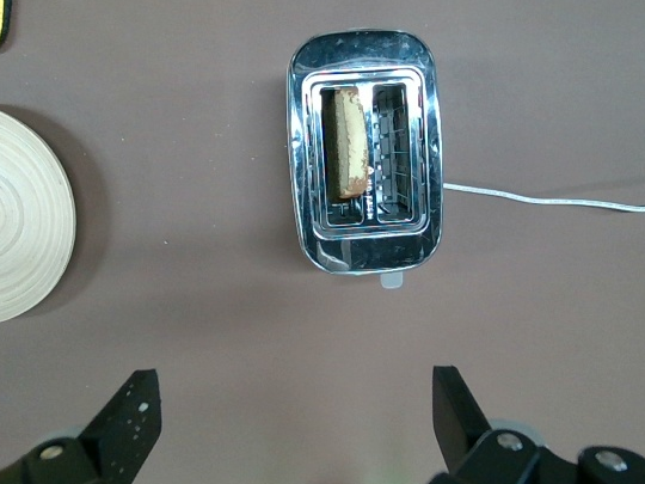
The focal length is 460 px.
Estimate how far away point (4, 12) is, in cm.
61.1
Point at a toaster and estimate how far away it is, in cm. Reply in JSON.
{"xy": [361, 242], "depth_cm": 48.0}
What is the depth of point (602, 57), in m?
0.640
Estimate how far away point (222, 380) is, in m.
0.686
